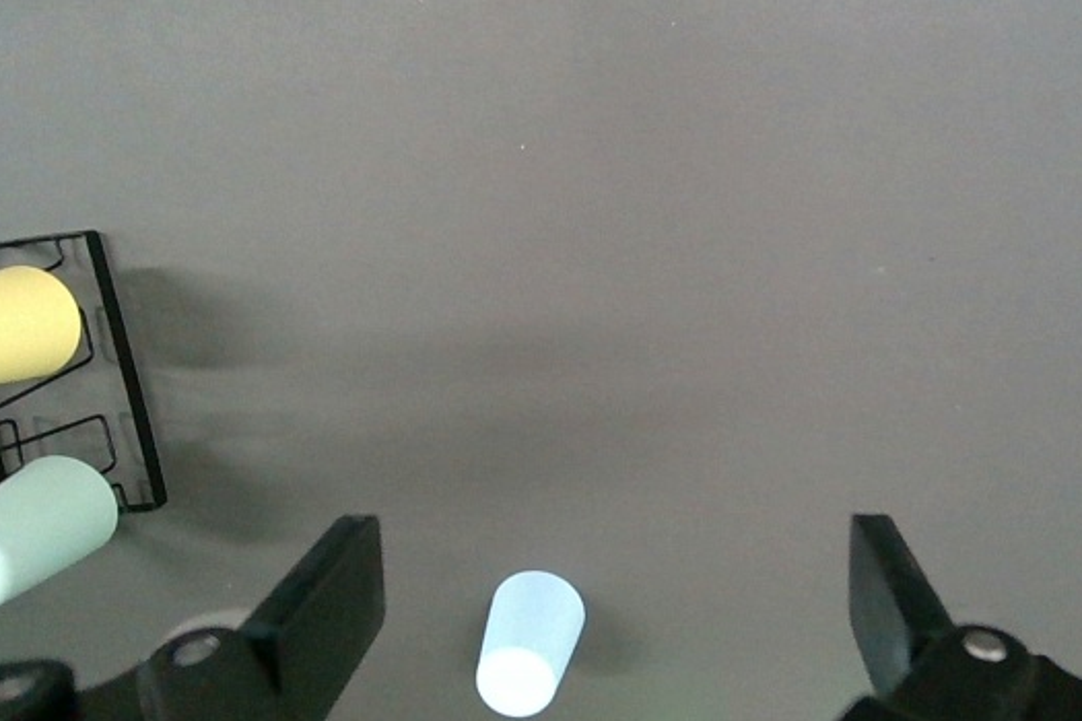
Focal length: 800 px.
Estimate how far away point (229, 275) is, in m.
0.596
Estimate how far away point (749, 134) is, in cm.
55.2
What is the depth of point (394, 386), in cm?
60.8
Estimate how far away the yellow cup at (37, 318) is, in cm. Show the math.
Physical size ≈ 7.4 cm
Opposite edges: (37, 268), (37, 380)
Size in pixels = 380 − 268 = 112 px
Distance from the camera = focal length × physical size ÷ size in pixels = 800 × 7.4 ÷ 112 = 52.9 cm
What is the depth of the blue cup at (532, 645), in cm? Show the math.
Physical size ≈ 6.6 cm
Opposite edges: (483, 633), (571, 655)
Size in pixels = √((571 − 483)² + (655 − 633)²) = 91 px
Distance from the camera = focal length × physical size ÷ size in pixels = 800 × 6.6 ÷ 91 = 58.0 cm
